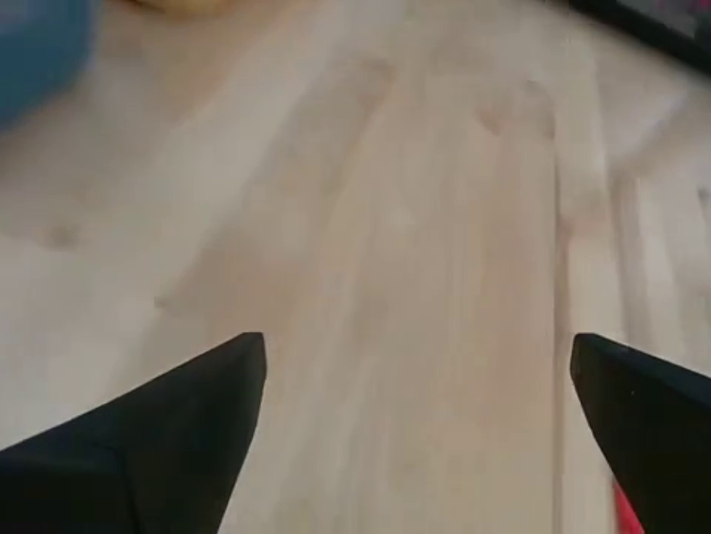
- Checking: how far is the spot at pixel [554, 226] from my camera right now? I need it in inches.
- 12.5 in
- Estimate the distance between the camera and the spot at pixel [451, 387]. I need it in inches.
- 8.8 in
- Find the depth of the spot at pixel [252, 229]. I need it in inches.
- 9.7 in
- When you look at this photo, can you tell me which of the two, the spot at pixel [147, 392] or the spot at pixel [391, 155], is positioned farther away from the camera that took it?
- The spot at pixel [391, 155]
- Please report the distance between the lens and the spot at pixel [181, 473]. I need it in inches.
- 2.9 in
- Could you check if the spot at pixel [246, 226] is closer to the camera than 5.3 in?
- No
